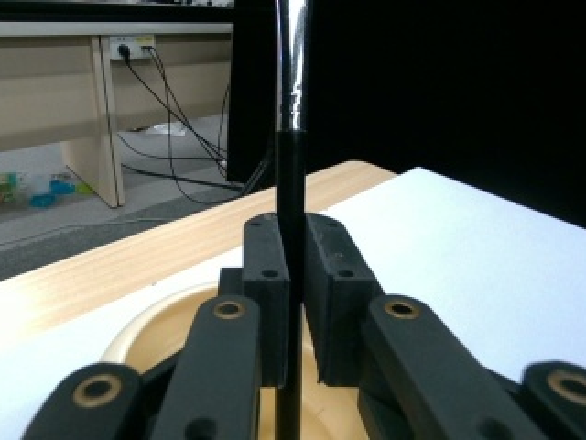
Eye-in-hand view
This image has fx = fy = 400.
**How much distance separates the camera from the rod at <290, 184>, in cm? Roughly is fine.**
9

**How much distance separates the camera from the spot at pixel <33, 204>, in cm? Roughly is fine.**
159

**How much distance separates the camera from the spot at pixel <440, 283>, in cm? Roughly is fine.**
34

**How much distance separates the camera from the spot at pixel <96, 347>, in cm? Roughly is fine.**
23

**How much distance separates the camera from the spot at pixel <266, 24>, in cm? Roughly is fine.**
119

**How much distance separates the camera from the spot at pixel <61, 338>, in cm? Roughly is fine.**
24

